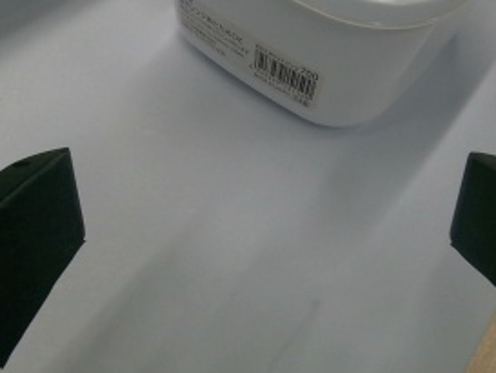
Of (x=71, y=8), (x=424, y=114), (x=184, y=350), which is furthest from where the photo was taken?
(x=71, y=8)

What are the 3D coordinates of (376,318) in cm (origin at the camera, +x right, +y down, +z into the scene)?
(4.0, 4.1, 12.5)

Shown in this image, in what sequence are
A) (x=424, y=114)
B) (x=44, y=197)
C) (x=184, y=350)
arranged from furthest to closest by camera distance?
(x=424, y=114), (x=184, y=350), (x=44, y=197)

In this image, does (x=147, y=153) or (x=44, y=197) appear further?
(x=147, y=153)

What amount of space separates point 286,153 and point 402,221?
0.049 m

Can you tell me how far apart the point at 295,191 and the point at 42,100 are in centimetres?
10.9

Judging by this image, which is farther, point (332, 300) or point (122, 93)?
point (122, 93)

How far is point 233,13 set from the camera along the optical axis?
0.442 ft

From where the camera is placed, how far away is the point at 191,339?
119 millimetres

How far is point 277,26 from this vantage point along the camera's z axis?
0.410 ft

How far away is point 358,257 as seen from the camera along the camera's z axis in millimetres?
135

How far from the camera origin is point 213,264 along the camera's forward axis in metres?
0.130

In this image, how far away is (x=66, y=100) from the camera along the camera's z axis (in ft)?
0.525

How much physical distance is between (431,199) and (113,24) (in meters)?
0.159

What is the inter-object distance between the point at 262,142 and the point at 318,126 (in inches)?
0.98

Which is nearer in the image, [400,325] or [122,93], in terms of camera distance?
[400,325]

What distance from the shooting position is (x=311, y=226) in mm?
139

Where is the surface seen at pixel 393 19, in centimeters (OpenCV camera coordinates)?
(3.8, -4.4, 10.2)

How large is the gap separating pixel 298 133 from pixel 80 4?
0.417 ft

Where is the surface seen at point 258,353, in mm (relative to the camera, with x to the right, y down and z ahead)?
(3, 49, 118)

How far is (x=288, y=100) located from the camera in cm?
15.2

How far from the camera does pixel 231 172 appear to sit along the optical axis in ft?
0.486
